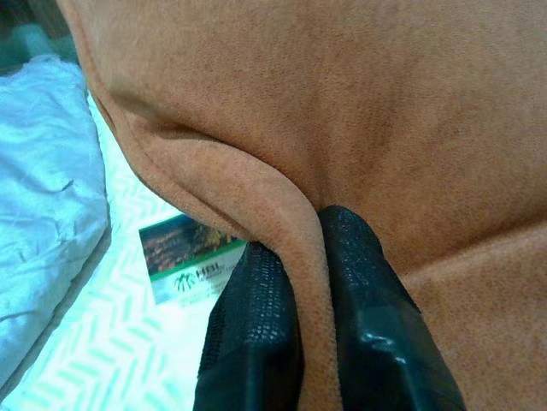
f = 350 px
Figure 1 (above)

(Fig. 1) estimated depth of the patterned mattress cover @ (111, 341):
0.36 meters
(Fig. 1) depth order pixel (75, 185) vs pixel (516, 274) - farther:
pixel (75, 185)
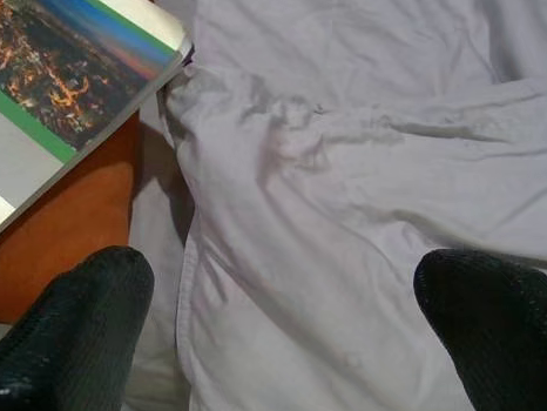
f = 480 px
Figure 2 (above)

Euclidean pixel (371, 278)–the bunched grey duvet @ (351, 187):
0.06 meters
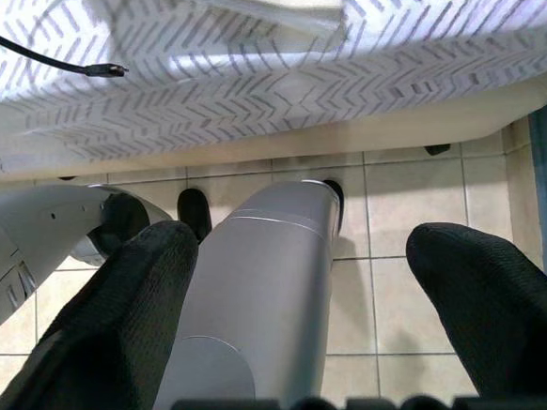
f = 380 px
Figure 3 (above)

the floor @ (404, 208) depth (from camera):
0.71 meters
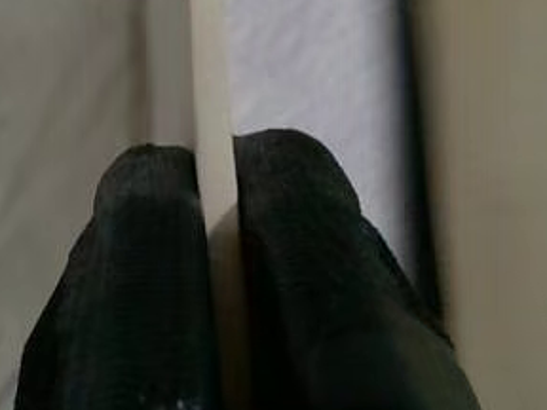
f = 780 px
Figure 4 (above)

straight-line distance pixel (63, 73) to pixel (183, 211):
0.20 meters
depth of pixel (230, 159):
0.08 meters
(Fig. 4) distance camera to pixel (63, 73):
0.26 meters
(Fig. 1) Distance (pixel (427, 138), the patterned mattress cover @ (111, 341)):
0.38 meters
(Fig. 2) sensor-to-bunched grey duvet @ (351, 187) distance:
0.30 meters
